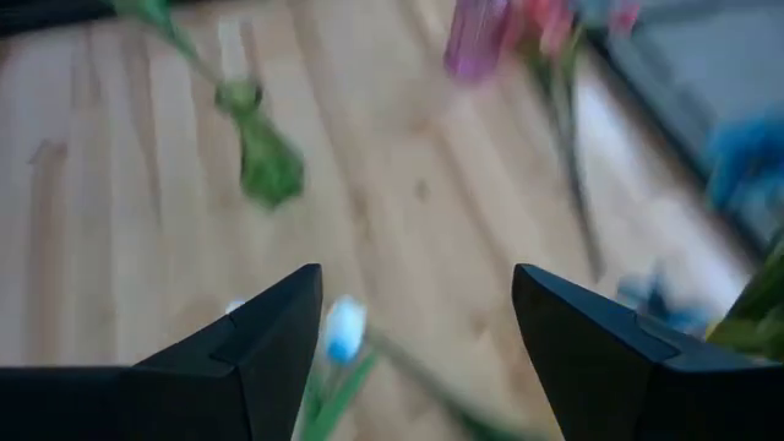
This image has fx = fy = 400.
- end effector to the pink vase axial: 38 cm
- planar TCP move to the pink vase: right: 9 cm, up: 9 cm
